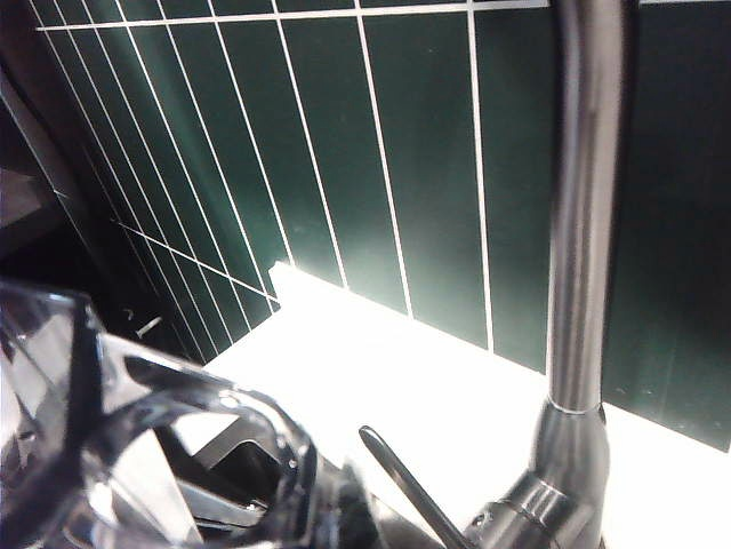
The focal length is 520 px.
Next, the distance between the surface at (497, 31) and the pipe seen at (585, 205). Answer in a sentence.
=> In the real scene, the surface at (497, 31) and the pipe seen at (585, 205) are separated by 12.3 cm, point to point.
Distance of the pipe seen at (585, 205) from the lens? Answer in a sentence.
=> The photo places the pipe seen at (585, 205) at a depth of 17.3 cm.
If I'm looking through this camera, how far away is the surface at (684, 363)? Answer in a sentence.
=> The photo places the surface at (684, 363) at a depth of 28.0 cm.
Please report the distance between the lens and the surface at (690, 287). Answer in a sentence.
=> The photo places the surface at (690, 287) at a depth of 25.6 cm.
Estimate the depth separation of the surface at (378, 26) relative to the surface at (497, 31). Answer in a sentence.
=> The surface at (378, 26) sits deeper in the scene than the surface at (497, 31), by 4.8 cm.
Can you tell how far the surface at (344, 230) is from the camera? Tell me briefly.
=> The surface at (344, 230) sits 43.2 cm from the camera.
